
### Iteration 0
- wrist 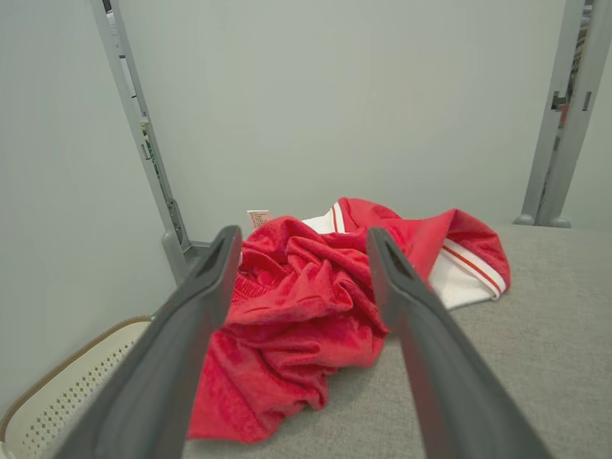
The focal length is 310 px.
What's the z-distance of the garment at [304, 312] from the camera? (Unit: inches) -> It's 8.0 inches away.
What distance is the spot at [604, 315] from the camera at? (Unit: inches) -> Depth: 10.9 inches.
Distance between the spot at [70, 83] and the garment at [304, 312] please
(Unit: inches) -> Just about 23.7 inches.
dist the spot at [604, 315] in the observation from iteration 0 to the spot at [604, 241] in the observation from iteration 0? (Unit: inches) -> ~6.3 inches

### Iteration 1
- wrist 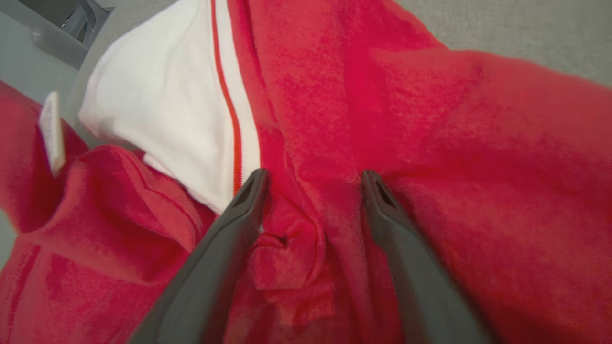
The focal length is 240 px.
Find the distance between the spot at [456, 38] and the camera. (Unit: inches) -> Roughly 4.7 inches from the viewpoint.
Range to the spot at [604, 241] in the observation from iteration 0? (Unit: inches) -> 15.1 inches.
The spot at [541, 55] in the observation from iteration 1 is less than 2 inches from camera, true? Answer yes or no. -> No.
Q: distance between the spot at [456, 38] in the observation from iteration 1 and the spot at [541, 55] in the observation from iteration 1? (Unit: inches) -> The distance is about 1.7 inches.
